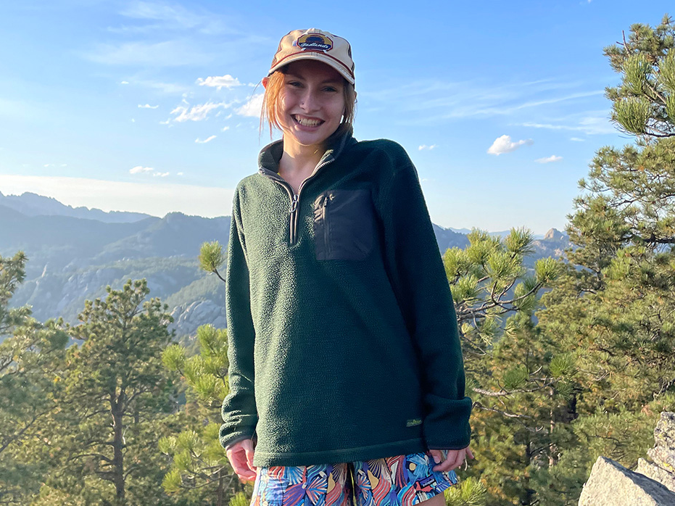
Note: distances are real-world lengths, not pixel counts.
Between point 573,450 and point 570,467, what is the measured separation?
672mm

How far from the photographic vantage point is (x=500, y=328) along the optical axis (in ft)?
11.0

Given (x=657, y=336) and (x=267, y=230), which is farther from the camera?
(x=657, y=336)

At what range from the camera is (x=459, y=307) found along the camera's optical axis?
3200mm

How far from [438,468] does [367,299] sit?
458 millimetres

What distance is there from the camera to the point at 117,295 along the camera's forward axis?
1422 cm

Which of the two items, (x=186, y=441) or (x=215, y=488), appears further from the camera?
(x=215, y=488)

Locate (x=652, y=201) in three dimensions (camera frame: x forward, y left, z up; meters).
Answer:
(7.14, -4.79, 0.79)

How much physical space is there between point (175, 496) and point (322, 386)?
14.2 metres

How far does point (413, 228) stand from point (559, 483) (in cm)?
1078

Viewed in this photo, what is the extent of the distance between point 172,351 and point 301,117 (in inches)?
95.4

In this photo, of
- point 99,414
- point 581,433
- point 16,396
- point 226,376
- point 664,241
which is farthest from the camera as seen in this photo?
point 99,414

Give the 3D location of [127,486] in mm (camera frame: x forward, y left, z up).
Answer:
(13525, 5966, -6614)

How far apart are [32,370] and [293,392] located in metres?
13.2

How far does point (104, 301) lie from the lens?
14.2 metres

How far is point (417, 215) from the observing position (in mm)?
1235

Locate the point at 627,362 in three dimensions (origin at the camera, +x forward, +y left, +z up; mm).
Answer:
(6237, -3845, -1445)

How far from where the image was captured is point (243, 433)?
54.0 inches

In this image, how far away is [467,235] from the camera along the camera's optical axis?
3.53 metres

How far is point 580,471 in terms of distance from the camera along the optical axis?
9.50 metres

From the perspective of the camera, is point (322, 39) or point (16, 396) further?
point (16, 396)

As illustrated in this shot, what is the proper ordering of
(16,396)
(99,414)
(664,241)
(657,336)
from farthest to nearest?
(99,414)
(16,396)
(664,241)
(657,336)

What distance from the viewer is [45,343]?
11.9 m
